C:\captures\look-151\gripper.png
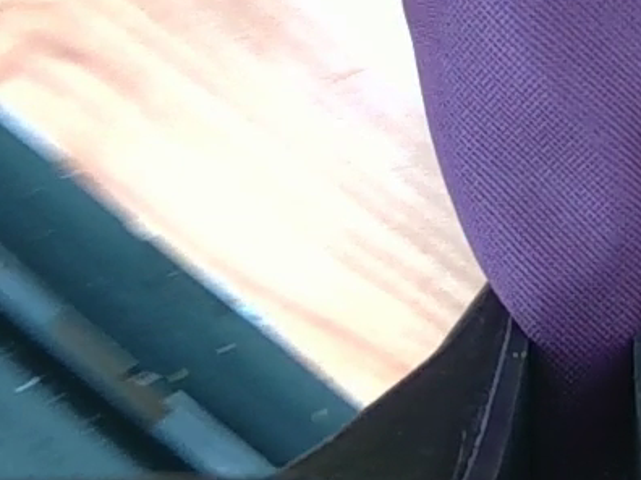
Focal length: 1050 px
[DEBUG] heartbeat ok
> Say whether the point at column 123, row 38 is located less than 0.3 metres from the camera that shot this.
Yep.
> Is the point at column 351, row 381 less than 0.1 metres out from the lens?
Nope.
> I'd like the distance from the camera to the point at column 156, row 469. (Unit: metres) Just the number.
0.204
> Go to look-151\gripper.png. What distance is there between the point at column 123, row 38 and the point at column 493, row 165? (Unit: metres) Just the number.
0.086
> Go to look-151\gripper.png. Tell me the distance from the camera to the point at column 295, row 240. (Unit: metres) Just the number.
0.176
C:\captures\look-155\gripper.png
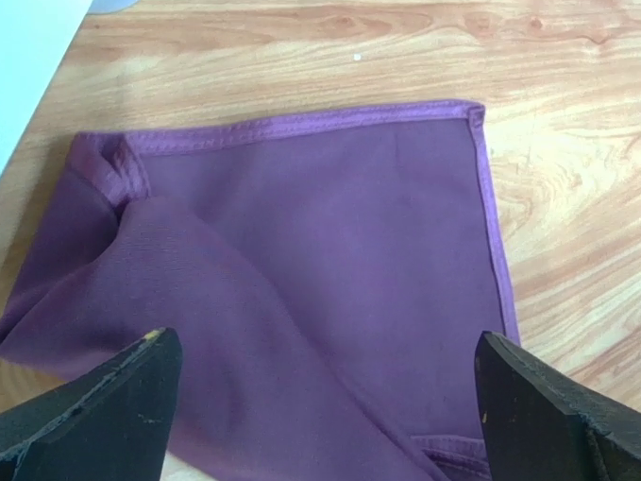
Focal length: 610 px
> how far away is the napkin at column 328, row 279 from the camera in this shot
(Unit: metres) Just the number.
0.249
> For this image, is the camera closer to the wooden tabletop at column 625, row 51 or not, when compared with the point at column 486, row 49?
Nope.
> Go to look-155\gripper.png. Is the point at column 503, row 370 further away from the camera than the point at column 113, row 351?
Nope.
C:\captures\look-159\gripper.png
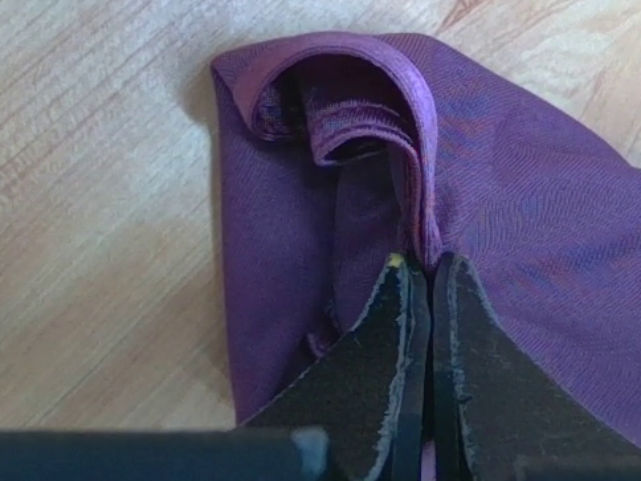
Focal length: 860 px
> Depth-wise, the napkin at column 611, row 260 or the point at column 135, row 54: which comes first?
point at column 135, row 54
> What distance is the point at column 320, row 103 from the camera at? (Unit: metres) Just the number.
0.146
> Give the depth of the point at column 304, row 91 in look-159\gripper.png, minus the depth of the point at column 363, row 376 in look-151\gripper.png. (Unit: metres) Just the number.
-0.029
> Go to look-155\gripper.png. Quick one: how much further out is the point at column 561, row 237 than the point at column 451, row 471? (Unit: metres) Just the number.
0.075
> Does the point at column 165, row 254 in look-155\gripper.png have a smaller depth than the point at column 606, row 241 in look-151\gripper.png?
Nope.
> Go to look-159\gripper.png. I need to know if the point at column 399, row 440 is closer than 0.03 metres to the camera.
Nope.
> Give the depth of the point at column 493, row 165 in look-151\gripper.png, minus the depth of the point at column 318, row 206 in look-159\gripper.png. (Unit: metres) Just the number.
-0.047
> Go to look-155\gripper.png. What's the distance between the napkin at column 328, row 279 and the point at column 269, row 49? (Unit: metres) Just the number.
0.093
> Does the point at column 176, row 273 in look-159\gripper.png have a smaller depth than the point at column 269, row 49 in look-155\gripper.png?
Yep.
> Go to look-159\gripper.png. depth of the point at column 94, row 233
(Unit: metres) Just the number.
0.149
